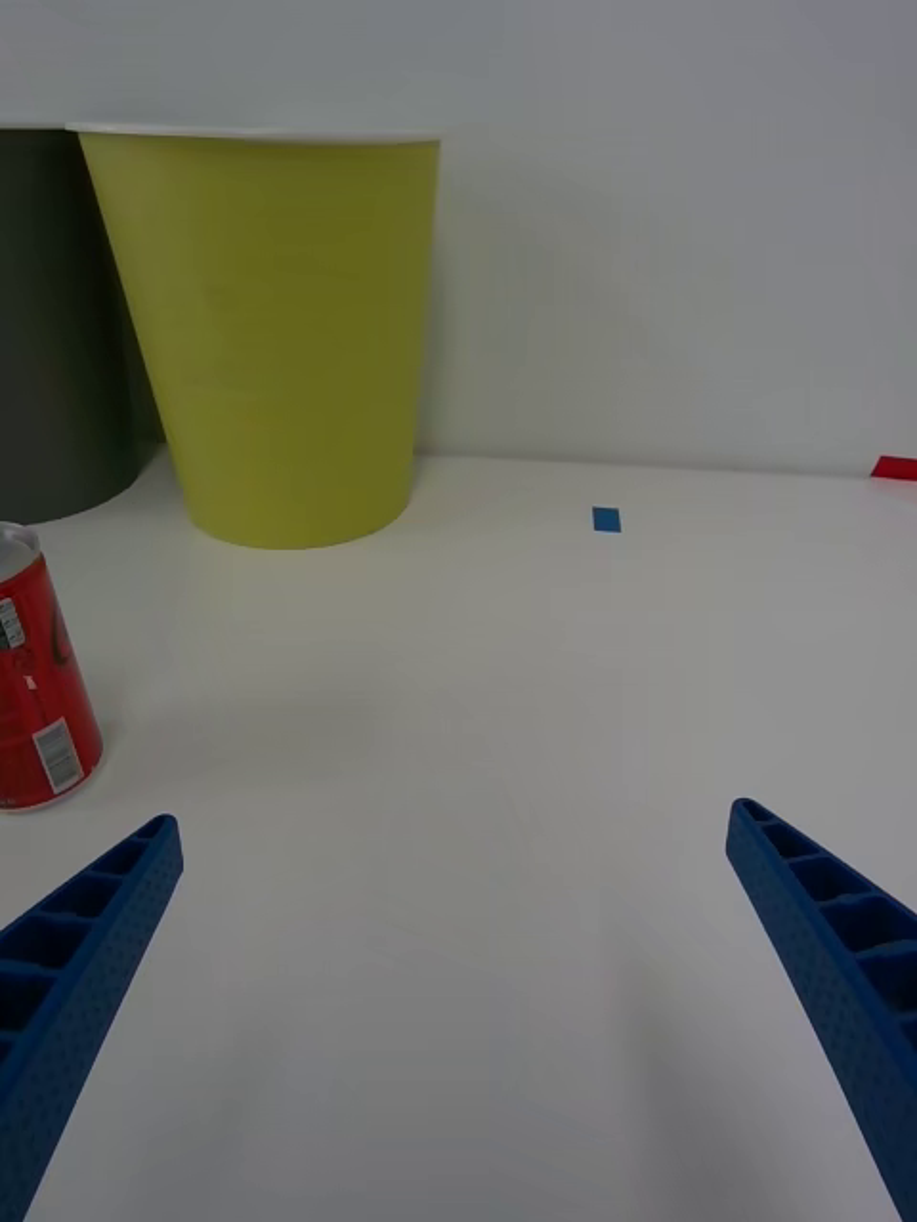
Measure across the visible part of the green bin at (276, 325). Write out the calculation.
Actual span ≈ 22.6 cm
Edge pixels: (249, 546), (259, 142)
Apparent span = √((259 - 249)² + (546 - 142)²) = 404 px
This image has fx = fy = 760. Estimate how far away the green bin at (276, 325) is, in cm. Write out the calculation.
Distance = focal length × actual span / apparent span = 760 × 22.6 / 404 = 42.5 cm
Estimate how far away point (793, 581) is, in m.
0.47
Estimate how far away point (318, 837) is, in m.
0.29
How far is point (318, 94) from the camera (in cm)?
48.2
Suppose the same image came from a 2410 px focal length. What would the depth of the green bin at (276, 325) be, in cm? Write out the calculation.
Distance = focal length × actual span / apparent span = 2410 × 22.6 / 404 = 134.8 cm
